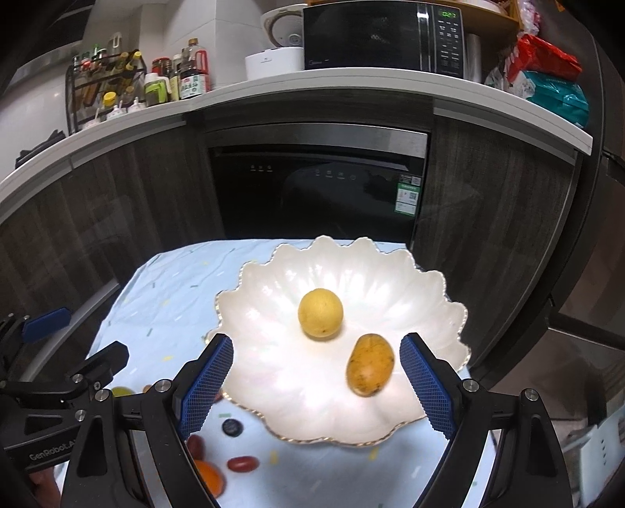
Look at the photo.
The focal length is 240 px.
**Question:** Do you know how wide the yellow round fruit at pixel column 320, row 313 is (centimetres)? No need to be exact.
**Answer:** Approximately 5 centimetres

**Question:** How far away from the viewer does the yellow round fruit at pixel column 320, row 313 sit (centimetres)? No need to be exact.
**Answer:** Approximately 26 centimetres

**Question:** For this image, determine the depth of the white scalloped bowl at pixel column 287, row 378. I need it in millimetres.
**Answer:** Approximately 247 millimetres

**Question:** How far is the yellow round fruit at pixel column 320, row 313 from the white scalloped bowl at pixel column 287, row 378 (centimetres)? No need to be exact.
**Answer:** Approximately 8 centimetres

